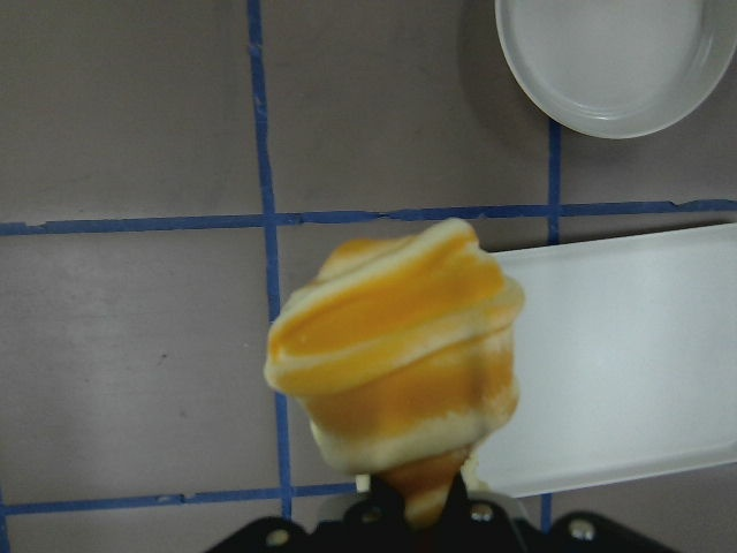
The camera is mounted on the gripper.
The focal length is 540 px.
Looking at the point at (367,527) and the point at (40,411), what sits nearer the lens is the point at (367,527).
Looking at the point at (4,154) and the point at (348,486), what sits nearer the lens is the point at (4,154).
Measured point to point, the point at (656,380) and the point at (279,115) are 15.8 inches apart.
